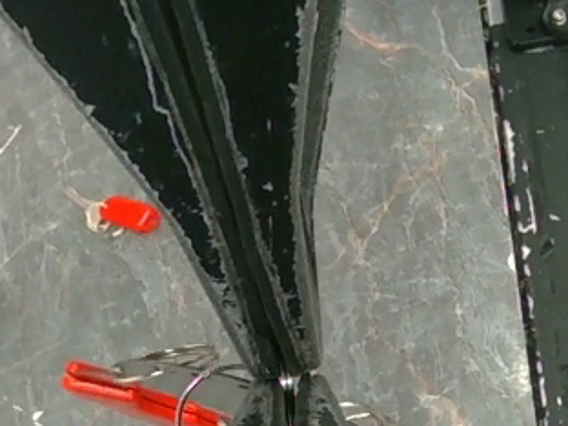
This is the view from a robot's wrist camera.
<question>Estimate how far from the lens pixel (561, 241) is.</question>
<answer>48.5 cm</answer>
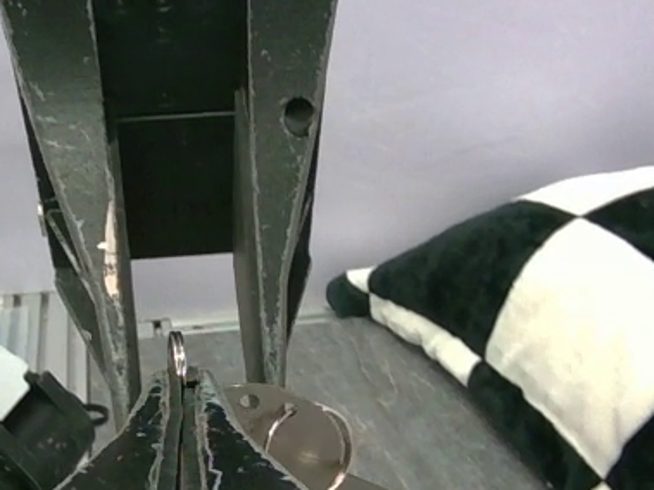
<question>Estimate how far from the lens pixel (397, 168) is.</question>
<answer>81.1 cm</answer>
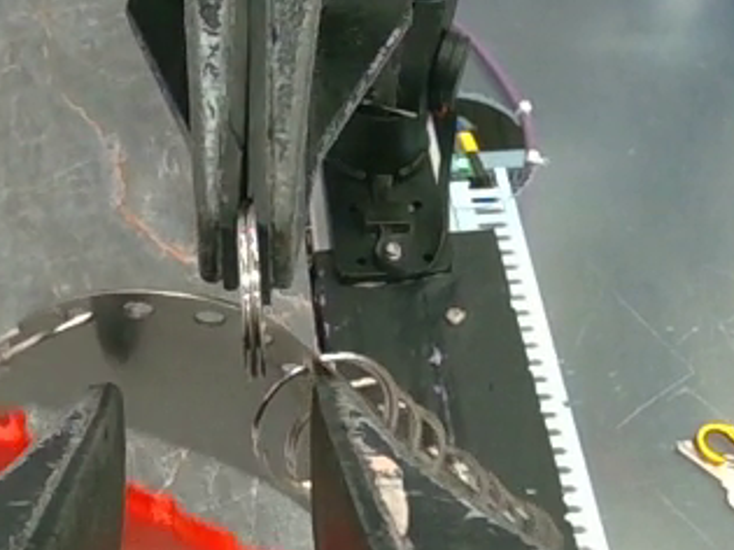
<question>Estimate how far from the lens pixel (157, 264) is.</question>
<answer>60.1 cm</answer>
